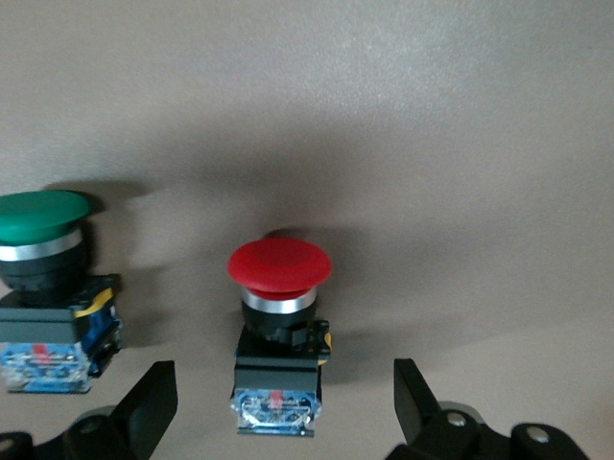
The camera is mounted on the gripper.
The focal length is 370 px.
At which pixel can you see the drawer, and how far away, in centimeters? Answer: Not in the image.
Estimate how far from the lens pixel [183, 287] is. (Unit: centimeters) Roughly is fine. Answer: 17
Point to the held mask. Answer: Not in view.
